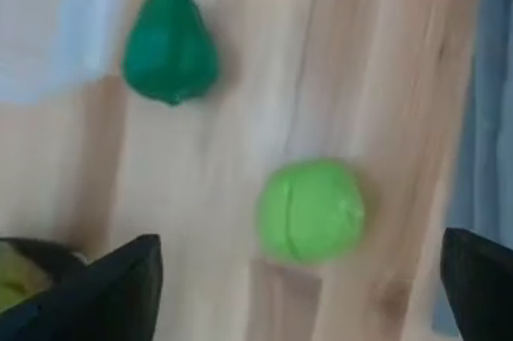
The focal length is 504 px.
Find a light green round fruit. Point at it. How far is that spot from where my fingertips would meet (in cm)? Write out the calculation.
Where the fingertips would meet: pixel (299, 254), depth: about 11.0 cm
Light green round fruit: pixel (310, 210), depth: about 22.2 cm
Forward = object depth - fingertip depth = 22.2 - 11.0 = 11.2 cm
Right of the fingertips: about 1.5 cm
Down from the fingertips: about 0.0 cm
Straight-line distance = sqrt(forward^2 + right^2 + down^2) = sqrt(11.2^2 + 1.5^2 + 0.0^2) = 11.3 cm
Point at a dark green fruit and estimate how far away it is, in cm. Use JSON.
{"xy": [167, 47], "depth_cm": 23.7}
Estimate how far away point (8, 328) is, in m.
0.065
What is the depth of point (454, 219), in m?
0.236
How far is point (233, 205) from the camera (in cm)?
27.4
